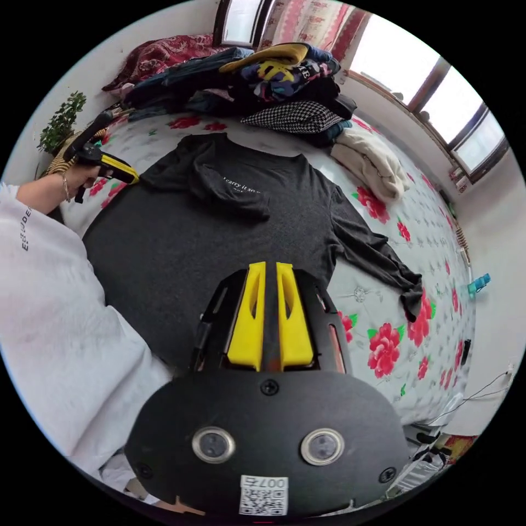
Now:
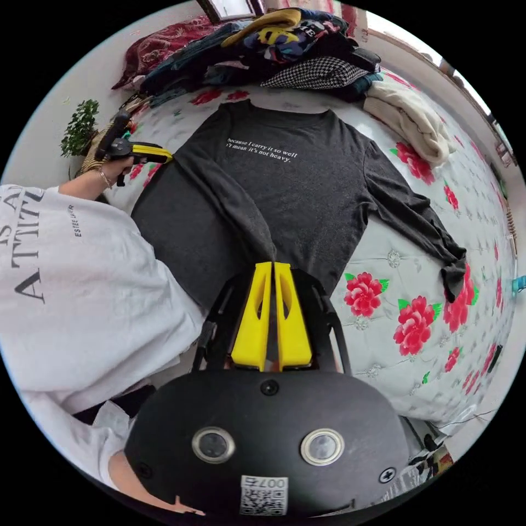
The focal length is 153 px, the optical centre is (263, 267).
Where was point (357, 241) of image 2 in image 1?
[327, 282]
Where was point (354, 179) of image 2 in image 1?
[322, 223]
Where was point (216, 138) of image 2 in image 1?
[187, 167]
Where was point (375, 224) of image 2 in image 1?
[341, 264]
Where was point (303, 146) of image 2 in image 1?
[276, 188]
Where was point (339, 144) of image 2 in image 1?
[308, 188]
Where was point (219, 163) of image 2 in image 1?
[189, 194]
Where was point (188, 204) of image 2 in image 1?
[150, 236]
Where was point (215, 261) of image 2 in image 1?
[180, 307]
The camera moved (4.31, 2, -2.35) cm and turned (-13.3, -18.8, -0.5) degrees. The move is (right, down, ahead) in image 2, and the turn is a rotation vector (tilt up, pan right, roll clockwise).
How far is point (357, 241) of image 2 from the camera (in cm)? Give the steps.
Same point in image 1: (327, 282)
Lens distortion: too large to triangulate
Depth ≈ 27.8 cm
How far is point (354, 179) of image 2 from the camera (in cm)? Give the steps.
Same point in image 1: (322, 223)
Lens distortion: too large to triangulate
Depth ≈ 28.1 cm
